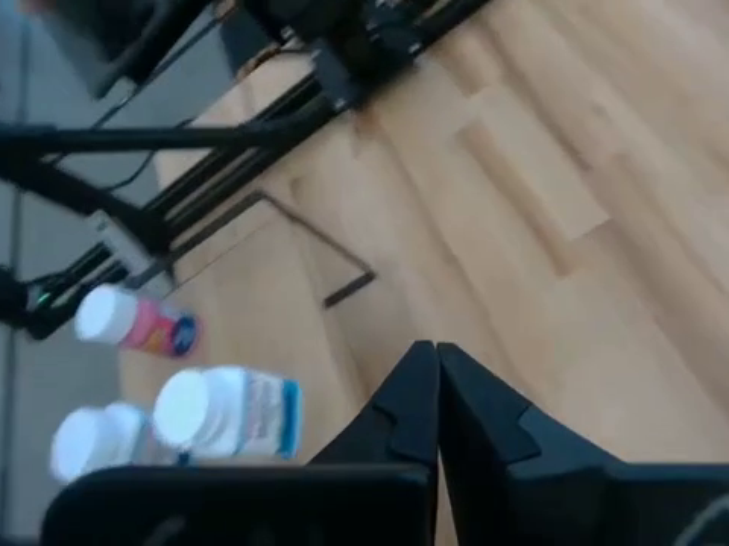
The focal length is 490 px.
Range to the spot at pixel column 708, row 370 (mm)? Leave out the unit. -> 340
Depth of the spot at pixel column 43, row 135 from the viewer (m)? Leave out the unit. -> 0.528
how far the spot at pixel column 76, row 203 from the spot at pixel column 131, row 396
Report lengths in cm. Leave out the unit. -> 30.3
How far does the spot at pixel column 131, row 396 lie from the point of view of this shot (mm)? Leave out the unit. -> 412
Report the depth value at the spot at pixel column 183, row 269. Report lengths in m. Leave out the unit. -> 0.671
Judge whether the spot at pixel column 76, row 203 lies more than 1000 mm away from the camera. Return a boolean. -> false
